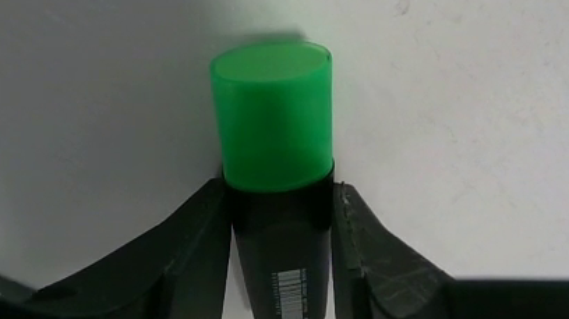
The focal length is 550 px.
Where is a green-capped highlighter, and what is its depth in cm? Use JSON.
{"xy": [272, 87], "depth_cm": 11.2}
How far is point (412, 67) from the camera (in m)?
0.136
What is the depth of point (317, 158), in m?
0.129
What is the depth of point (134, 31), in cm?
11.7
